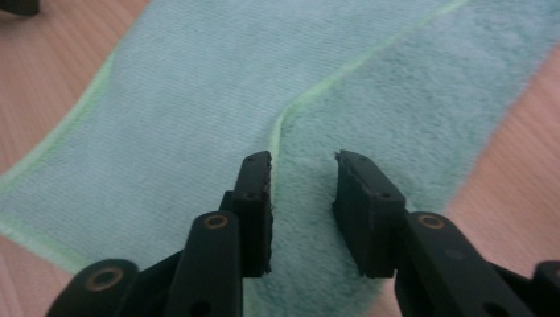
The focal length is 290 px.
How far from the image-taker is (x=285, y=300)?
9.4 centimetres

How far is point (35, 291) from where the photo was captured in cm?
12.6

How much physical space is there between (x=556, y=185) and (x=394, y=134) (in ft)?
0.22

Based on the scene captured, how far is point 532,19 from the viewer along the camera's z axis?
0.459 feet

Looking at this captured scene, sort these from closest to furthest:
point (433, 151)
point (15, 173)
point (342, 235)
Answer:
point (342, 235) → point (433, 151) → point (15, 173)

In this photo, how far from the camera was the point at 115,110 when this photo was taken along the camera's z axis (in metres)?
0.15

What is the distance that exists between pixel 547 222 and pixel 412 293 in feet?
0.29

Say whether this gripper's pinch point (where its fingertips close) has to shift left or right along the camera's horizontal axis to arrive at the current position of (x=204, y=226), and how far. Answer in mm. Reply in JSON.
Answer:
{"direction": "left", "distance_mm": 27}

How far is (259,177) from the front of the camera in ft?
0.27

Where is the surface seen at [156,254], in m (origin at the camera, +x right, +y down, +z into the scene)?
(-0.051, 0.040, 0.119)

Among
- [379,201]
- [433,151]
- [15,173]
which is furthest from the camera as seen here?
[15,173]

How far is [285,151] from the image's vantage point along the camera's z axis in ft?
0.39

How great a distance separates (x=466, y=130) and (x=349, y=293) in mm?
90

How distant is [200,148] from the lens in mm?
138

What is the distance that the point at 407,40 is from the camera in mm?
143

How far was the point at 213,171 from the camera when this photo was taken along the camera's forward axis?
13.4cm

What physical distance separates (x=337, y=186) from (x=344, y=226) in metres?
0.01

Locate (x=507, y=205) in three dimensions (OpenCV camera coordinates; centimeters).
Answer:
(9.3, 1.9, 11.5)

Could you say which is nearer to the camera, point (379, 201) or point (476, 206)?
point (379, 201)

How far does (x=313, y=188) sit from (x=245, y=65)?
3.15 inches

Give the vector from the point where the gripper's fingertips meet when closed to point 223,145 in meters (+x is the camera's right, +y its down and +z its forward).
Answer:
(-0.035, -0.015, 0.025)

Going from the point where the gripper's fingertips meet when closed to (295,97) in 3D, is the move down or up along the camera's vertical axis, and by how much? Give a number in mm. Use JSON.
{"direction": "up", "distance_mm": 39}

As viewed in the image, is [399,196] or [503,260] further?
[503,260]

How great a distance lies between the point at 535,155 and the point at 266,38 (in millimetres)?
136

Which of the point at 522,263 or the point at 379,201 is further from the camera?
the point at 522,263

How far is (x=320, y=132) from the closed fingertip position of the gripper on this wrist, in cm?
2.3

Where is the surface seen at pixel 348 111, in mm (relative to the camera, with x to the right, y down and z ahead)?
(31, -22, 130)
